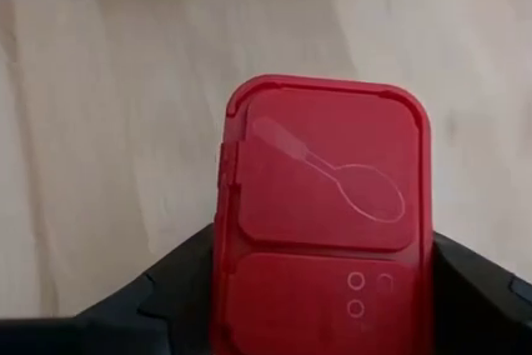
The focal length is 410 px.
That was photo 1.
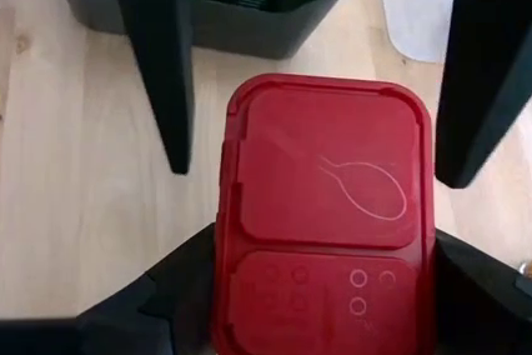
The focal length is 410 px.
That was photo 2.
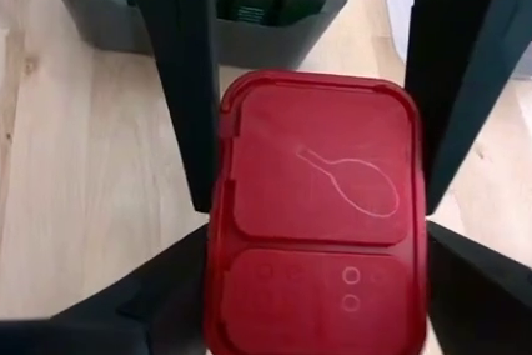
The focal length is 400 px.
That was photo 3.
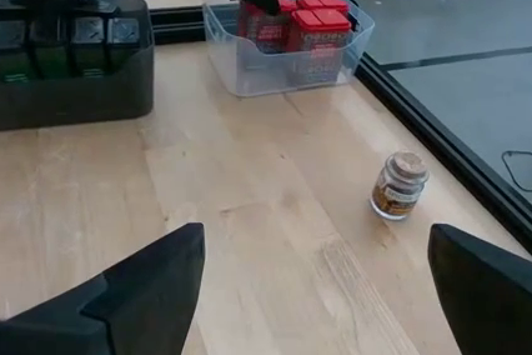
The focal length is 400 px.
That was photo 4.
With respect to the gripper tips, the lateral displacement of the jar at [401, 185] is 9.8 cm to the right.
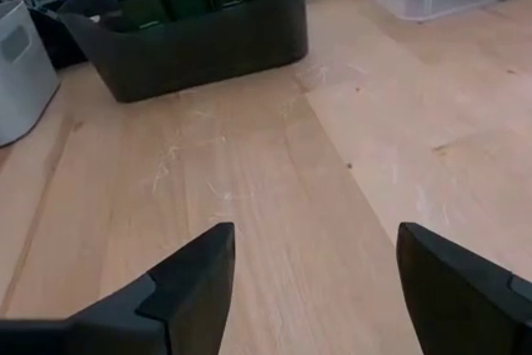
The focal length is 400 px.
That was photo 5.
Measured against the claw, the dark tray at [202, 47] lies left.
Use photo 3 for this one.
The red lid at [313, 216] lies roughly 2.7 cm from the fingertips.
